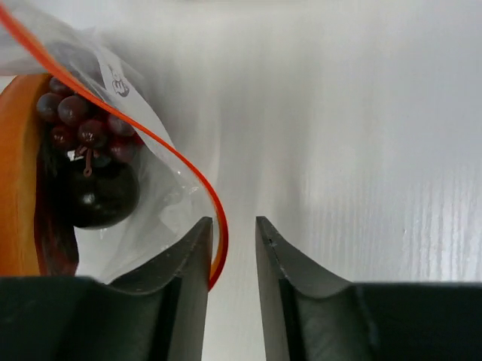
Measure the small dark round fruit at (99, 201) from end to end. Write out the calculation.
Actual span: about 5.0 cm
Opposite edges: (93, 158), (104, 228)
Span in the image = sqrt((104 - 93)^2 + (228 - 158)^2) = 71 px
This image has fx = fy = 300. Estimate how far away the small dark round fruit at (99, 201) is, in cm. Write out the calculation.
Depth = focal length * actual span / span in the image = 300 * 5.0 / 71 = 21.1 cm
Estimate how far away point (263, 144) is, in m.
0.230
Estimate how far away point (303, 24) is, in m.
0.222
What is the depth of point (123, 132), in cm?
20.0
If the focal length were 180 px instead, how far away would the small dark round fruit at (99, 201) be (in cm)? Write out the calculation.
Depth = focal length * actual span / span in the image = 180 * 5.0 / 71 = 12.7 cm
